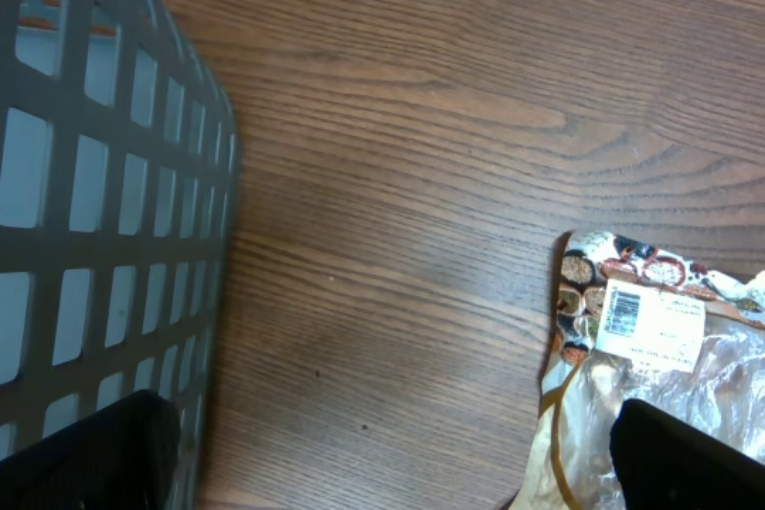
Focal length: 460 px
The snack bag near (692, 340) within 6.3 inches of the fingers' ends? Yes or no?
no
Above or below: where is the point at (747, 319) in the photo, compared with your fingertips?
above
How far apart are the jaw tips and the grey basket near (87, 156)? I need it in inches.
4.4
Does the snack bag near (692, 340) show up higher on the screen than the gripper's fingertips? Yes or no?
yes
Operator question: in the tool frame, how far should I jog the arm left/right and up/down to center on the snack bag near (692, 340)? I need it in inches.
right 6.3, then down 2.9
